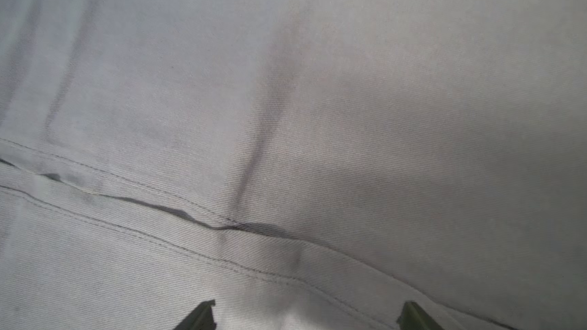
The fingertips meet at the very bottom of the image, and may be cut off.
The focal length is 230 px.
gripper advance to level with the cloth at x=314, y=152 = 3.3in
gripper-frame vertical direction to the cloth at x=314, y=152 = up
